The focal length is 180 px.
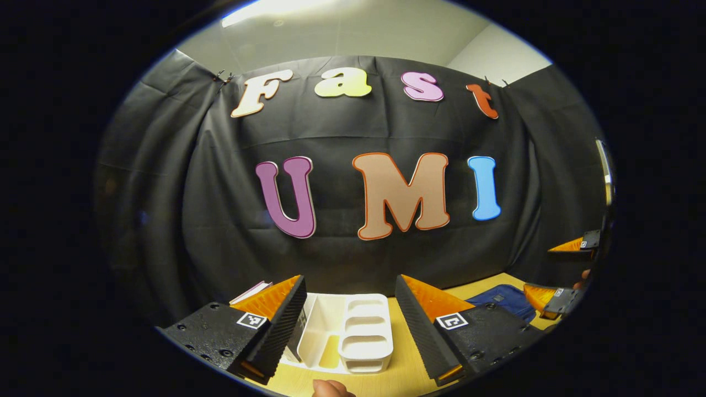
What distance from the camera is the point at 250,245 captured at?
65.2 centimetres

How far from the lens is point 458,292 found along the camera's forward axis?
555mm

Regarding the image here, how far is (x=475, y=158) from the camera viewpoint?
1.906 ft

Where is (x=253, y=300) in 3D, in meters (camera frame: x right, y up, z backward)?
(-0.065, -0.074, -0.086)

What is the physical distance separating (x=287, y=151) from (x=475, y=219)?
824mm

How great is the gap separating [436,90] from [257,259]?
118.1 cm

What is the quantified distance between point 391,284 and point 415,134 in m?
0.68

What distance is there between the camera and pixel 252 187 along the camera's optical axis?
2.140 ft

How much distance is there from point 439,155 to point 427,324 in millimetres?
647

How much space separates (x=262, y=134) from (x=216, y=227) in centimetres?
51.3

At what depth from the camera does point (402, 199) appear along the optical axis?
59.2 cm

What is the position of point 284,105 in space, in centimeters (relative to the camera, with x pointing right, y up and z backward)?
(-30.5, 49.4, -64.8)

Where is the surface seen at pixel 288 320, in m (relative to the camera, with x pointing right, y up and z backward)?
(-0.041, -0.086, -0.083)

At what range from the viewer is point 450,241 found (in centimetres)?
61.1

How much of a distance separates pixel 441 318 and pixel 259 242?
747 mm

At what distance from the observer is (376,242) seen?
62.4 cm

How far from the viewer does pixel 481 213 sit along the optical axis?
60.0 centimetres

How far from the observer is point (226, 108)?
67.2cm
